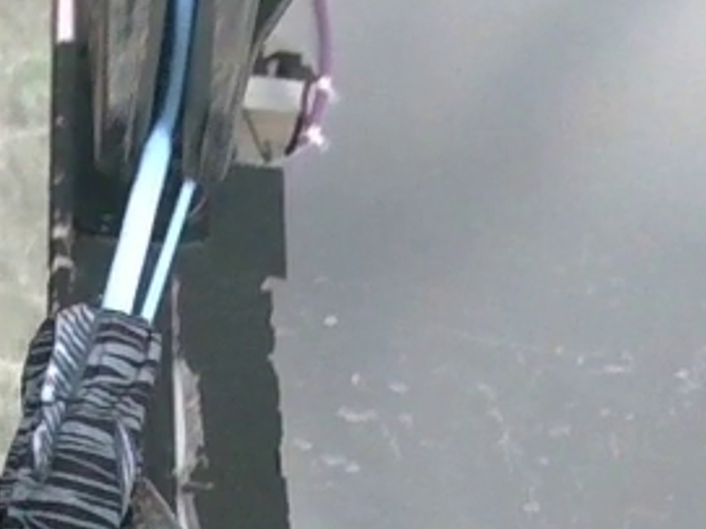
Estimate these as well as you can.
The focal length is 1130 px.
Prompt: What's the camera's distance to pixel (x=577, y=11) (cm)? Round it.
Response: 75 cm

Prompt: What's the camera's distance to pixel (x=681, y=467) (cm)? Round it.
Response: 63 cm

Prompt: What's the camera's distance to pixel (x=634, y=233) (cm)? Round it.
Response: 69 cm

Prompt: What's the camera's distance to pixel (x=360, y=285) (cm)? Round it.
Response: 60 cm

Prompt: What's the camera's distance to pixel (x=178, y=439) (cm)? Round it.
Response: 53 cm

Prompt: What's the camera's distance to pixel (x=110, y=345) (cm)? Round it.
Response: 13 cm

